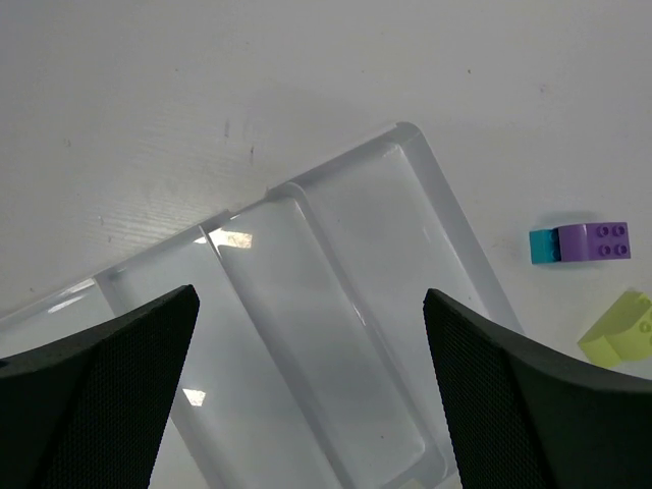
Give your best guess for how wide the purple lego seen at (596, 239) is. It measures about 3.0 centimeters.
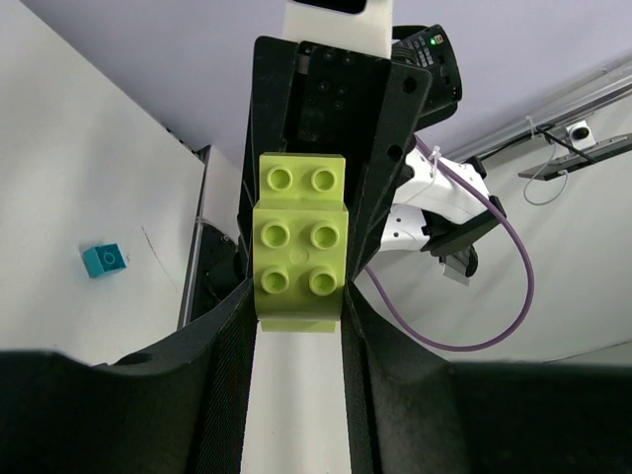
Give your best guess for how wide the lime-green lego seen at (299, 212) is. It measures about 3.1 centimeters.
